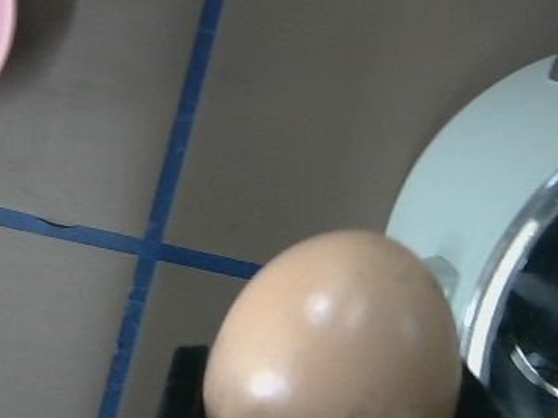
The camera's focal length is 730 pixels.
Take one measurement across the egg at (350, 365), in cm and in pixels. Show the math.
Real span ~ 4.5 cm
Edge pixels: (208, 365), (459, 365)
Span in pixels = 459 - 208 = 251 px
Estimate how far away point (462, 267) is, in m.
0.280
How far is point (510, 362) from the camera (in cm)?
37.1
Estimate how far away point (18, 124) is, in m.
0.378
